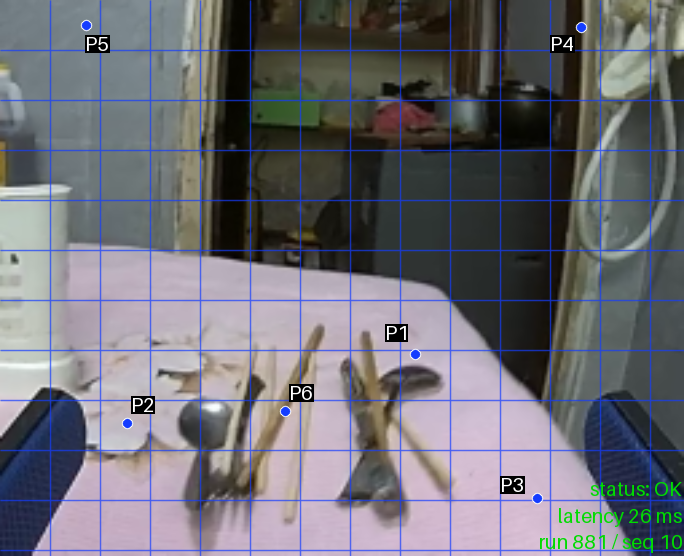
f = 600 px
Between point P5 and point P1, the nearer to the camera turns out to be point P1.
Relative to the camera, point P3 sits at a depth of 27.3 centimetres.
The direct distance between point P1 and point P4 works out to 84.2 centimetres.
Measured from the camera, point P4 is 98.5 centimetres away.
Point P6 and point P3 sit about 16.0 centimetres from each other.
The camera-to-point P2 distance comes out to 31.9 centimetres.
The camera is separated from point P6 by 36.1 centimetres.
